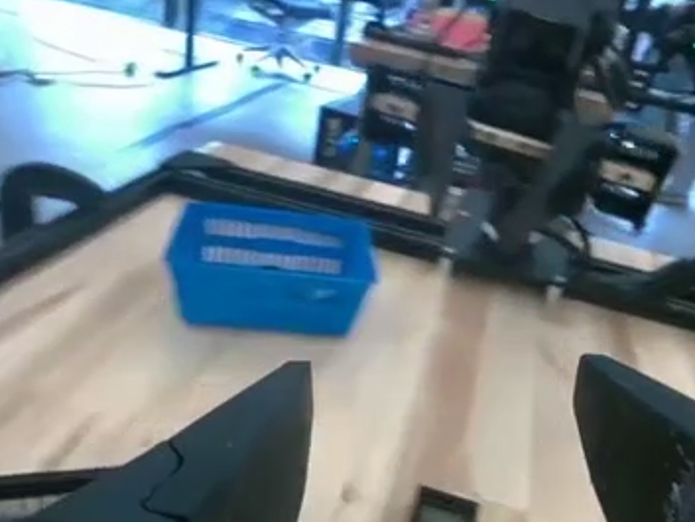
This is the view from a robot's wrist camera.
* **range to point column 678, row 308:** 591 mm
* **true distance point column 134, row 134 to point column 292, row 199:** 2864 mm
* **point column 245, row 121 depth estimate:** 3669 mm
